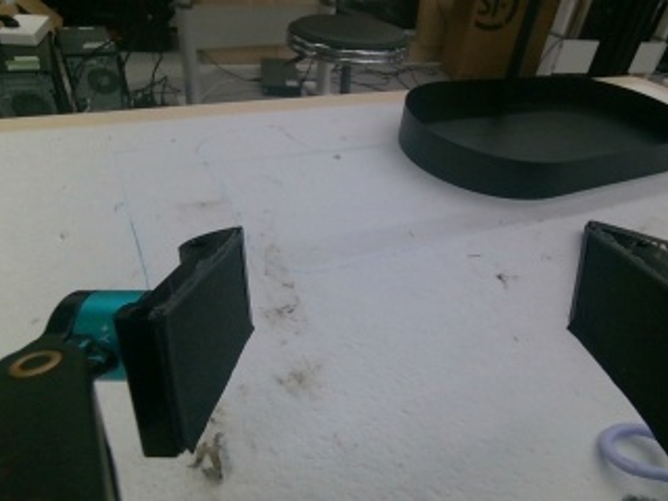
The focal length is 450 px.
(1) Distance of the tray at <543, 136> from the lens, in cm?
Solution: ~40.7 cm
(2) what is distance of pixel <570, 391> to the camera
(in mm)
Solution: ~187 mm
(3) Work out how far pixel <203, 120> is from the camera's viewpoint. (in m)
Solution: ~0.370 m
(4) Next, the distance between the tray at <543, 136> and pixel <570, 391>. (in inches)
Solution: ~11.5 in
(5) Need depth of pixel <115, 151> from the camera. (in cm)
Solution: ~32.0 cm
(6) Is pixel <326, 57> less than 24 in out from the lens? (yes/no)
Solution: No
